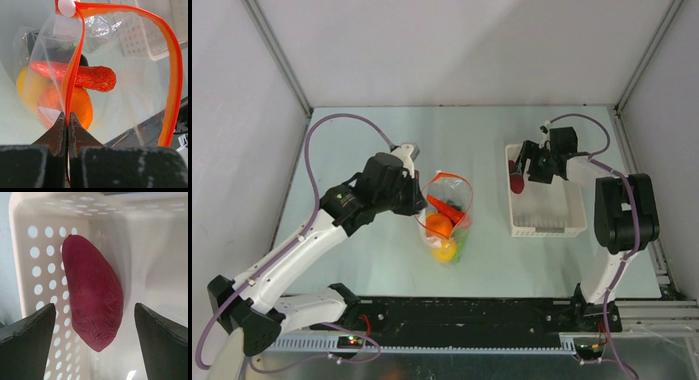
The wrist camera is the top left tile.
Which is the closer of the two, the point at (130,47) or the point at (179,24)?
Answer:
point at (130,47)
How far is the zip-top bag at (138,78) from the point at (185,137) (m)? Just the number.
Answer:
0.254
Determine the distance from the point at (116,55) to the point at (145,90). Use m. Just the number.
Answer:
0.125
Which is nearer in depth, the zip-top bag at (138,78) or the point at (97,63)?
Answer:
point at (97,63)
Let me know the depth of the point at (10,107). Use m. Just the number.
Answer:
0.304
How far into the scene is the point at (145,90), counting from the camera (m)? Just the number.
Answer:
0.461
